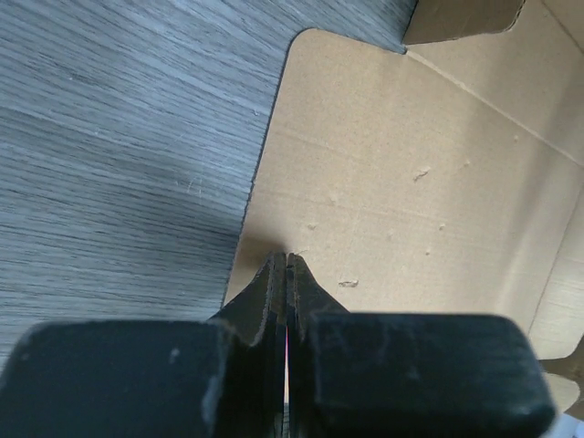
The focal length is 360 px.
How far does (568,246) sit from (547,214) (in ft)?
0.222

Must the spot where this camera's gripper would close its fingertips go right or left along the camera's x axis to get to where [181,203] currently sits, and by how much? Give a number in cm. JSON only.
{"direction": "left", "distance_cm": 3.6}

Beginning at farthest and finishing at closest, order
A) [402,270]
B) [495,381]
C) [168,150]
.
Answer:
[402,270]
[168,150]
[495,381]

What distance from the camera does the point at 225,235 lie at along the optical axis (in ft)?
0.453

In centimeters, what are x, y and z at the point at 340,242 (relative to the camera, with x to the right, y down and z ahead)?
(2.3, 1.0, 17.1)

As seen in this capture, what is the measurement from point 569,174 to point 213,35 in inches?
11.78

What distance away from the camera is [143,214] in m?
0.120

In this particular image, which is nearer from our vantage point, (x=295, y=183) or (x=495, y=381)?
(x=495, y=381)

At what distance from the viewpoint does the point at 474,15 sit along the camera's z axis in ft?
0.418

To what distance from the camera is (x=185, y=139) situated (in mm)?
120

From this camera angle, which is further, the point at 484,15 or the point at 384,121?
the point at 384,121

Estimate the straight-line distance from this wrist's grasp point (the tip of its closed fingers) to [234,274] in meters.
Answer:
0.021

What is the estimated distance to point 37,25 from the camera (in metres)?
0.093

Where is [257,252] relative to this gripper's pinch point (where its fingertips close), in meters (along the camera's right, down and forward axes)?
(-0.011, -0.005, -0.001)

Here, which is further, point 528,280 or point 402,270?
point 528,280

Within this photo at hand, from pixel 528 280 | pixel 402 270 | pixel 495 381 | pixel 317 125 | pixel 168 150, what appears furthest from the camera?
pixel 528 280

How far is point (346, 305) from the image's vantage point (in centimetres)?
18.5

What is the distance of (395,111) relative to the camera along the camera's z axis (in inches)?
6.59

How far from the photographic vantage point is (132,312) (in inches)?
5.00

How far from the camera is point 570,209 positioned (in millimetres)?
302

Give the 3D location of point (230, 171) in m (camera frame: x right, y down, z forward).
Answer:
(-0.023, -0.018, 0.132)

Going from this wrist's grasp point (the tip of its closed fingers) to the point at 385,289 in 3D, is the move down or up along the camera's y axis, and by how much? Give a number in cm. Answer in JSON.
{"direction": "down", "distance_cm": 2.0}

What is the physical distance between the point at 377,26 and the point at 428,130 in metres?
0.060

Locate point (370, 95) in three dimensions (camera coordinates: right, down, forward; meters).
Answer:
(0.034, -0.055, 0.157)

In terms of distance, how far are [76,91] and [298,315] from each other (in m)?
0.088

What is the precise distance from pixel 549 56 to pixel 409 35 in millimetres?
131
